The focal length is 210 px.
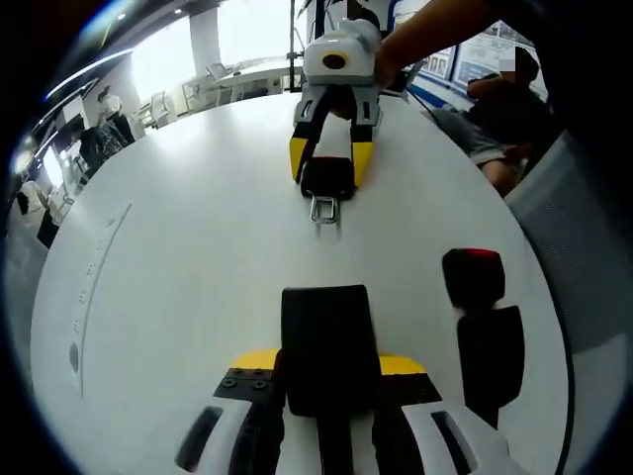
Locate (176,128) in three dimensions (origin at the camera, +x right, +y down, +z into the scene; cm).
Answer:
(-42.5, -35.4, 39.6)

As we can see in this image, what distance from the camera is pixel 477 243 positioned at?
0.174 metres

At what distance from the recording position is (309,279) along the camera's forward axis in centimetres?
15.4

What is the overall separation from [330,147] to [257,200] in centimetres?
13.1

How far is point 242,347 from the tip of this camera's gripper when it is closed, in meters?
0.062

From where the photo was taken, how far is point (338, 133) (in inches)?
11.39

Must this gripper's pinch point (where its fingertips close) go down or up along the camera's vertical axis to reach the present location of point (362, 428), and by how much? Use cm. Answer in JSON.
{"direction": "down", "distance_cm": 5.0}

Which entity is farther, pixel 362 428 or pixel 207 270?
pixel 207 270

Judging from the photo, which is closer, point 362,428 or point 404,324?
point 362,428

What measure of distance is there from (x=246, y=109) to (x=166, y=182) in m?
0.295

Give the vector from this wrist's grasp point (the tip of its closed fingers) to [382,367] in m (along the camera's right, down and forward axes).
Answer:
(0.023, -0.005, -0.029)

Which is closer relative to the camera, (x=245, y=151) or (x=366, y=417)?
(x=366, y=417)

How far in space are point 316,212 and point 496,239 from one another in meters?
0.200

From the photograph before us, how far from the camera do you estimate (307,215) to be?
0.621 ft

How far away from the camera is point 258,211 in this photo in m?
0.193

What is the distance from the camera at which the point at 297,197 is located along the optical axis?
20.3 cm

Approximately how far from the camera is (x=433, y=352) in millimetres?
122

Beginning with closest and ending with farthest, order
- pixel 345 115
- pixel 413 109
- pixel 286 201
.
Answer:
pixel 286 201
pixel 345 115
pixel 413 109

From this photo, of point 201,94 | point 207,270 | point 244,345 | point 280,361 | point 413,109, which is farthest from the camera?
point 201,94

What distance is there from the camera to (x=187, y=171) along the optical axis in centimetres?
24.5

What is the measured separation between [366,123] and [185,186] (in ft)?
0.785

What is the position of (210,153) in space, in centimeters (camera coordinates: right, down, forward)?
(-18.6, -15.9, 26.9)

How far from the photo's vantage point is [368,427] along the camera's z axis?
3.73 inches

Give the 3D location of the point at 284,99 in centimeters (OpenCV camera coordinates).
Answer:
(-11.0, -39.6, 42.3)

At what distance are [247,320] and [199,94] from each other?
4.245m

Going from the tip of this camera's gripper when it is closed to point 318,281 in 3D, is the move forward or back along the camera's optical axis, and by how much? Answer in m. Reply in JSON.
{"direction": "forward", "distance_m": 0.038}

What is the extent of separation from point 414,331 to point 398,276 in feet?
0.145
